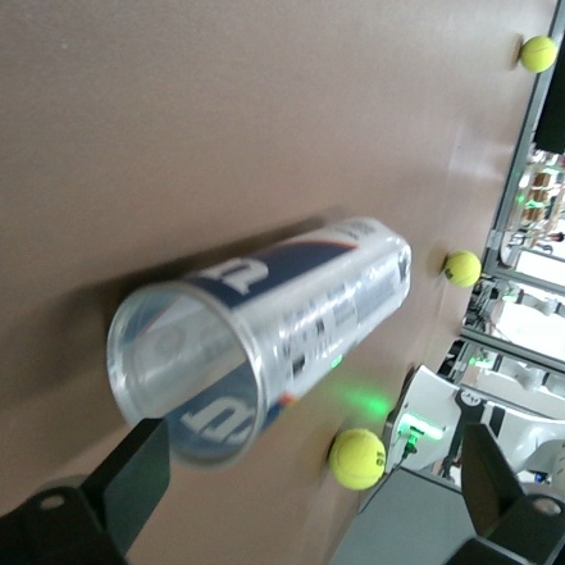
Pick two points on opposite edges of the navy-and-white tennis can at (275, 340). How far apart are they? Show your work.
Real span ≈ 7.3 cm
Edge pixels: (208, 268), (316, 383)
Apparent span = √((316 − 208)² + (383 − 268)²) = 158 px
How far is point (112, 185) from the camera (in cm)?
17.9
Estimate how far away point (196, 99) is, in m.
0.205
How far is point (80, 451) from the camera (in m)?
0.204
